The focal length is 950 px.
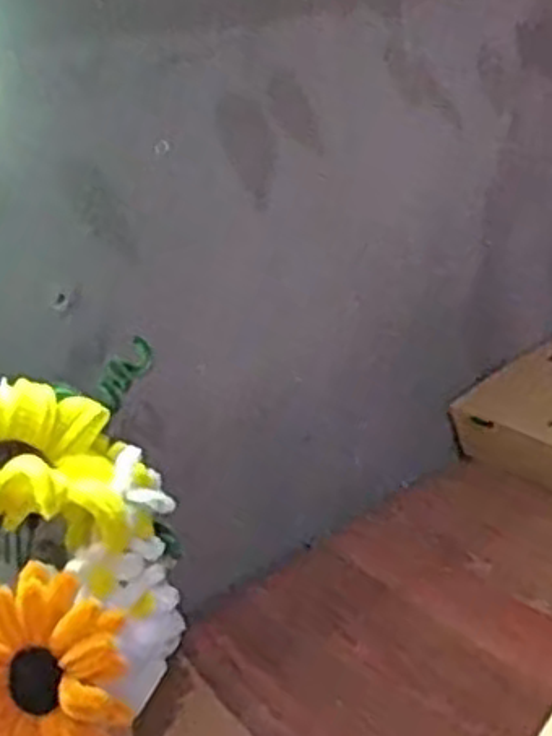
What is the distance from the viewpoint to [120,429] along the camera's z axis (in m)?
0.61

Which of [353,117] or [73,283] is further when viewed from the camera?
[353,117]

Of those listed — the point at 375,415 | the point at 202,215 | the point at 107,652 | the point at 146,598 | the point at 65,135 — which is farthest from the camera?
the point at 375,415

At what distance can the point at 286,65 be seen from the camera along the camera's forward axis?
634 mm

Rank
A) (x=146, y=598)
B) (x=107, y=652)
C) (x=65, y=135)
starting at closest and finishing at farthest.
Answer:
(x=107, y=652)
(x=146, y=598)
(x=65, y=135)

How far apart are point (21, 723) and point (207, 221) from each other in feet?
1.11

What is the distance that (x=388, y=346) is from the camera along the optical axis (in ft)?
2.46

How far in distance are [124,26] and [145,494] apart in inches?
11.24

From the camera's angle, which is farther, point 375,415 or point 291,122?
point 375,415

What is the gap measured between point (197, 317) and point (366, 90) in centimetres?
21.7

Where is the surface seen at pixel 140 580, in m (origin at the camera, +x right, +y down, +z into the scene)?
(-0.060, 0.091, 0.432)

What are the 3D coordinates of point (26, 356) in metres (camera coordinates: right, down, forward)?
(-0.147, -0.007, 0.558)

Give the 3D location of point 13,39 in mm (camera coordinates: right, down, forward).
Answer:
(-139, -173, 476)

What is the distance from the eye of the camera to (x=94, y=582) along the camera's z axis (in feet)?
1.34

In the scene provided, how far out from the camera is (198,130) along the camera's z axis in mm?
597

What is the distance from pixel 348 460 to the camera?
73.7cm

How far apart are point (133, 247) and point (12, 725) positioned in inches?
11.69

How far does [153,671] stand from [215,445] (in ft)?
0.76

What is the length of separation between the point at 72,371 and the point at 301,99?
0.809ft

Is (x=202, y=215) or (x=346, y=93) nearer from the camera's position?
(x=202, y=215)

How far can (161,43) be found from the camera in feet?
1.86

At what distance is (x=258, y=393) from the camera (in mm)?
682

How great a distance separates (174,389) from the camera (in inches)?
25.05
